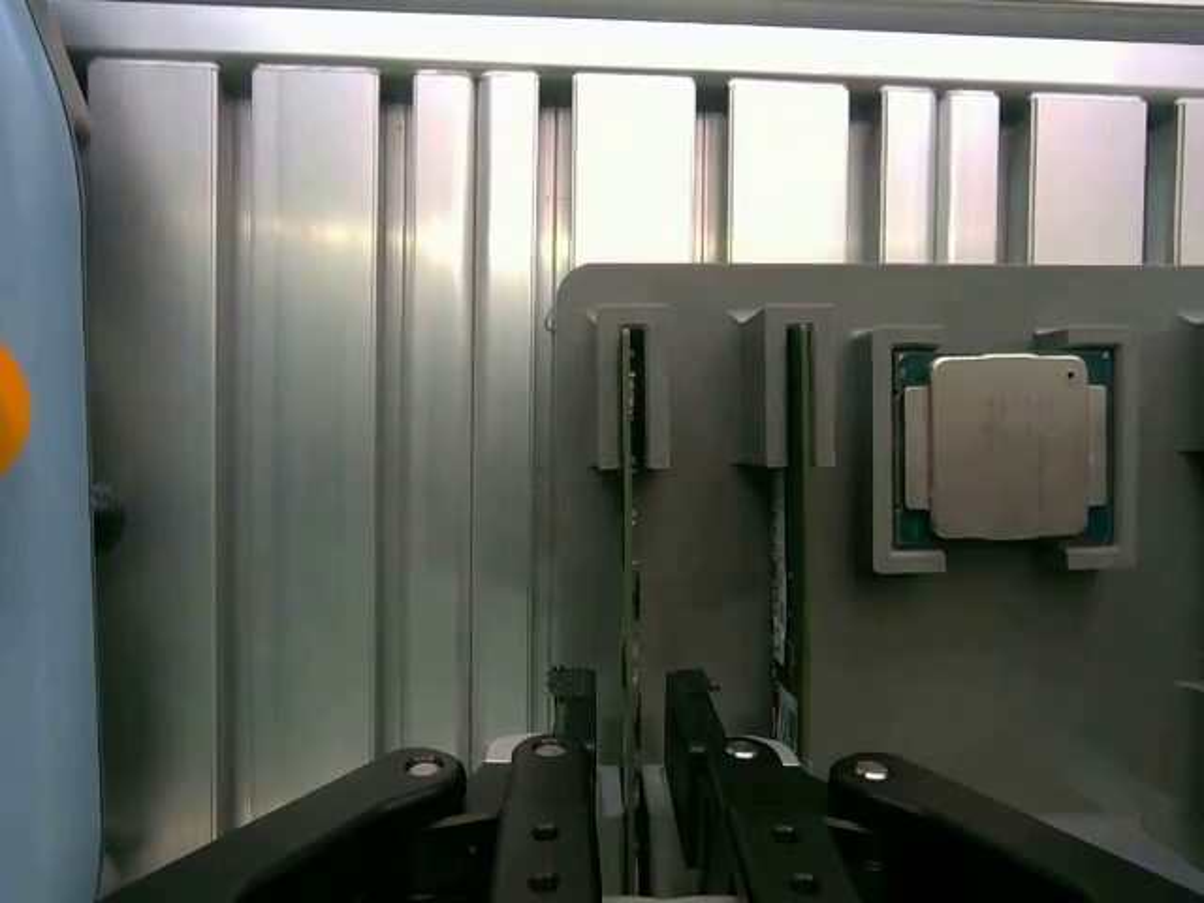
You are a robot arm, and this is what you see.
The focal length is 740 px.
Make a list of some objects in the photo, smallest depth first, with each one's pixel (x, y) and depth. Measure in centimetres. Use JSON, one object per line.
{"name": "blue plastic object", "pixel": [49, 751], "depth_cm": 14.9}
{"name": "gray plastic tray", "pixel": [1033, 680], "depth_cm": 18.7}

